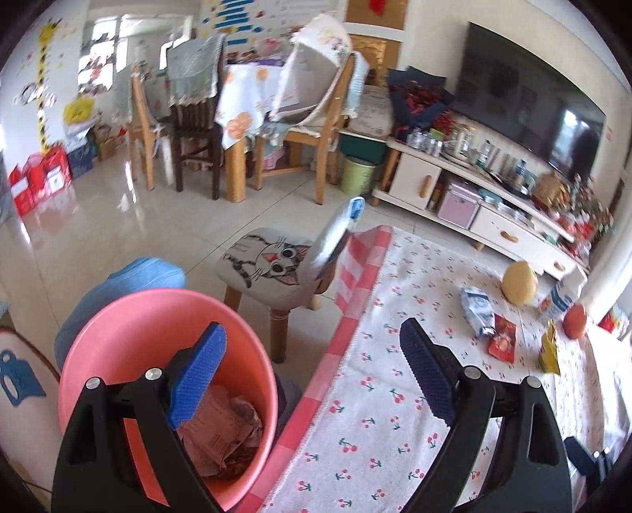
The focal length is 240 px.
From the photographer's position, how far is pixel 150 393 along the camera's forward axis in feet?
0.182

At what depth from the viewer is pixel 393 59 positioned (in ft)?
3.639

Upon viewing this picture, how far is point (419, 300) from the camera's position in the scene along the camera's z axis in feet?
1.057

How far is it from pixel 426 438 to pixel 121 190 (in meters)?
2.113

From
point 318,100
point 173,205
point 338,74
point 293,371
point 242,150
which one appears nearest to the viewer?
point 293,371

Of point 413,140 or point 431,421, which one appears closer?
point 431,421

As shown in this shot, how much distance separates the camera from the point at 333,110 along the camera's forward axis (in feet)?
3.465

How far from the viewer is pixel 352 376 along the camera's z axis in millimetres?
226

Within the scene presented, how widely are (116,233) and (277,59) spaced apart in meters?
1.270

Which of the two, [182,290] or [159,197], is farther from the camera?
[159,197]

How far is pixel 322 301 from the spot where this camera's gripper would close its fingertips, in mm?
764

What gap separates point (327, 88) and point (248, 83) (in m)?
0.393

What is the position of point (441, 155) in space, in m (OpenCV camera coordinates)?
(0.759, -0.601, 1.180)

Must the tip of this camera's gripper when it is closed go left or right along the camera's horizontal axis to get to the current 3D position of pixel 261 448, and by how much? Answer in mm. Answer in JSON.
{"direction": "left", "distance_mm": 34}

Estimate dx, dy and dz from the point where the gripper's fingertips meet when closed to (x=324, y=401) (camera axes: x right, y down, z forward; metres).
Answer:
(0.012, 0.102, 0.071)

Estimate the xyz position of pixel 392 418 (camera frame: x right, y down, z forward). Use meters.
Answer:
(0.080, 0.159, 0.192)

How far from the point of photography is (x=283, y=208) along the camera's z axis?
4.454 ft

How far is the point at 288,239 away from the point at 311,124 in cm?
80.8

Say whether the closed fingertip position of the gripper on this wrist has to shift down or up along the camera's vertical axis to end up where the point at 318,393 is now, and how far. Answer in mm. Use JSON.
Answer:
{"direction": "down", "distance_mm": 97}

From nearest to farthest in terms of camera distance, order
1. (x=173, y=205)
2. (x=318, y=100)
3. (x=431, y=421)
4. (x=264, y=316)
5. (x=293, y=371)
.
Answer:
1. (x=431, y=421)
2. (x=293, y=371)
3. (x=264, y=316)
4. (x=318, y=100)
5. (x=173, y=205)

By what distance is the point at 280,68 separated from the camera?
86.9cm

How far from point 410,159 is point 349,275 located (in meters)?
0.969

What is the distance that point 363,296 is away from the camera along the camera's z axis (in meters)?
0.315

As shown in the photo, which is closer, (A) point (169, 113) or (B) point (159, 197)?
(A) point (169, 113)

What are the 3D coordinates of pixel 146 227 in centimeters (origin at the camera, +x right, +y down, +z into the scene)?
(-90.0, -16.5, 108.9)

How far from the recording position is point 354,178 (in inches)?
58.38

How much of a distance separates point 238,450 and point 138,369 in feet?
0.559
